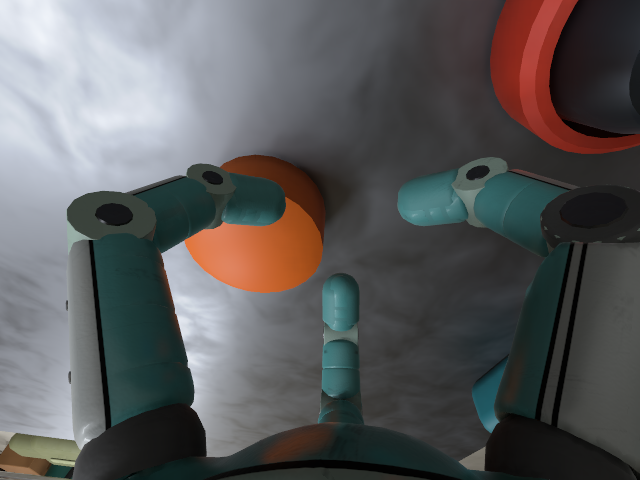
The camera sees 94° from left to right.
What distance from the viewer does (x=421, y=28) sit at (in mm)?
147

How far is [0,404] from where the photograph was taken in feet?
1.648

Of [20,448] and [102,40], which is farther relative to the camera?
[20,448]

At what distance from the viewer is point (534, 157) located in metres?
0.185

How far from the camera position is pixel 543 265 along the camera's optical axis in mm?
62

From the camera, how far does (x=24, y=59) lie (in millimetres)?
166

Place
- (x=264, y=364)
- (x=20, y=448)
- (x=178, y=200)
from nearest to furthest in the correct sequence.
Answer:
(x=178, y=200) → (x=264, y=364) → (x=20, y=448)

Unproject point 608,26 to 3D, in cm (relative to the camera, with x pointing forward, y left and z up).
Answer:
(9.8, -9.5, 7.0)

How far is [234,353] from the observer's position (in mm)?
355

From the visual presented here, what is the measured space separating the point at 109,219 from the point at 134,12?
0.474 ft

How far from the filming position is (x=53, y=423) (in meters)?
0.549

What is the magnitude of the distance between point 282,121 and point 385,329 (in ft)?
0.745

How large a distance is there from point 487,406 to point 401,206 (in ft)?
1.066

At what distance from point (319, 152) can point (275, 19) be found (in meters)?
0.072

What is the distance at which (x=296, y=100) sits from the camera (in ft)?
0.564

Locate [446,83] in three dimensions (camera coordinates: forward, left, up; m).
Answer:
(0.162, -0.069, 0.085)

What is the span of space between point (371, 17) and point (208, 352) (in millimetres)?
360

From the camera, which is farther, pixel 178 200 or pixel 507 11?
pixel 507 11

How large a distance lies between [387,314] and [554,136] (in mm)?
203

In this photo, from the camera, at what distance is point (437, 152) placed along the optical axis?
18.7 cm

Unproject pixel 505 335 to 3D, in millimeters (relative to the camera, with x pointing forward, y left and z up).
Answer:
(303, -189, -97)

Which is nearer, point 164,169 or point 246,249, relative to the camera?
point 246,249

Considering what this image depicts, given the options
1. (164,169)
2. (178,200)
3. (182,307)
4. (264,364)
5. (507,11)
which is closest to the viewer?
(178,200)
